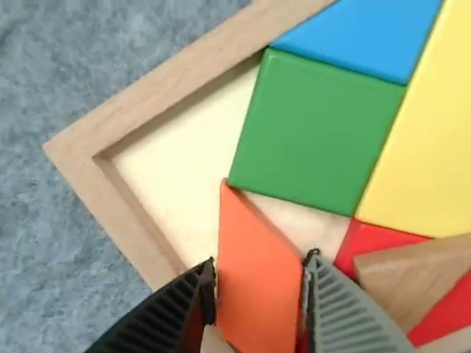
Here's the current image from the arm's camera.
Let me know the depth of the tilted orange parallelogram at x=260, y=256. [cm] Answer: I'd estimate 11.8 cm.
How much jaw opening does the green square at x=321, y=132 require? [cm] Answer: roughly 3.5 cm
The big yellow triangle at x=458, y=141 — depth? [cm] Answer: I'd estimate 10.0 cm.
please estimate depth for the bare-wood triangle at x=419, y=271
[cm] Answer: Depth: 10.7 cm.
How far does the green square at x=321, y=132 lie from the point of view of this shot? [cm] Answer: About 9.9 cm from the camera.
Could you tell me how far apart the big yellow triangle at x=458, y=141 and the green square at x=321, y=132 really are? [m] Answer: 0.034 m or so.
